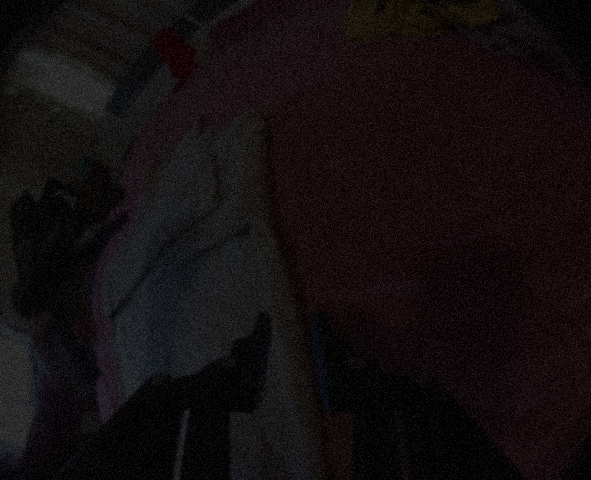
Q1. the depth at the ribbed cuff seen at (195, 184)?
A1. Around 27.4 centimeters.

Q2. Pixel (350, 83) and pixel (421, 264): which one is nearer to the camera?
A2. Pixel (421, 264) is nearer the lens.

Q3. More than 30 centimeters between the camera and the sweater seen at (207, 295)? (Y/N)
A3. N

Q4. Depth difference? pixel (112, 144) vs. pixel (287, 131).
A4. Roughly 106.6 centimeters farther from the camera.

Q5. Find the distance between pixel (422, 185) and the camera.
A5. Around 13.0 centimeters.

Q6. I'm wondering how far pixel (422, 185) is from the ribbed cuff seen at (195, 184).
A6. Roughly 26.3 centimeters in a straight line.

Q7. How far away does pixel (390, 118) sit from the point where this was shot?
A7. That's 15.5 centimeters.

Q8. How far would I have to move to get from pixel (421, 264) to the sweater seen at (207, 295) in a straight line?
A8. I'd say 18.6 centimeters.

